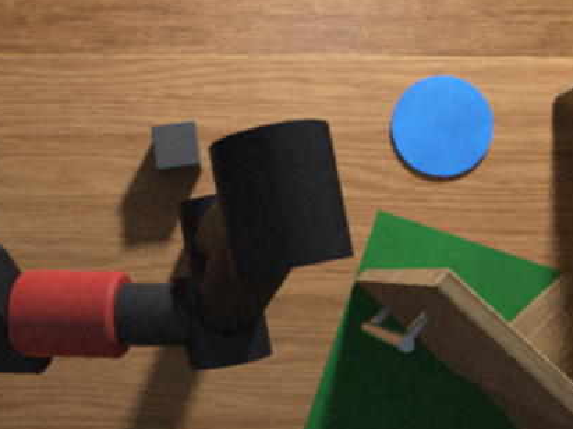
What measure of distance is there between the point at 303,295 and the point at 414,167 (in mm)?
168

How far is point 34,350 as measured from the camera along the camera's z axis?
0.448 m

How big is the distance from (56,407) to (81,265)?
14.4 cm

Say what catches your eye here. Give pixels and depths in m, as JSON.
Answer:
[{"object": "block", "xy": [176, 148], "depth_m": 0.634}, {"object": "coaster", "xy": [442, 126], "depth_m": 0.693}]

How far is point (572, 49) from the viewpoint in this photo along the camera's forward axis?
1508 millimetres

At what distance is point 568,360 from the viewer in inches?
26.57

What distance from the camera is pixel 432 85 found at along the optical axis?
696 millimetres

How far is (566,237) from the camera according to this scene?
69.7 centimetres

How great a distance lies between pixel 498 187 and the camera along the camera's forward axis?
0.696m

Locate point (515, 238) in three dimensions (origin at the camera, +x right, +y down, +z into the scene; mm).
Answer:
(225, 25, 693)

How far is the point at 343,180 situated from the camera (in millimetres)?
686

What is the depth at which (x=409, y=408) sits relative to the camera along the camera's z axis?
0.671 metres

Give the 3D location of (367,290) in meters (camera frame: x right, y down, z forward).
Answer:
(0.078, 0.074, 0.663)
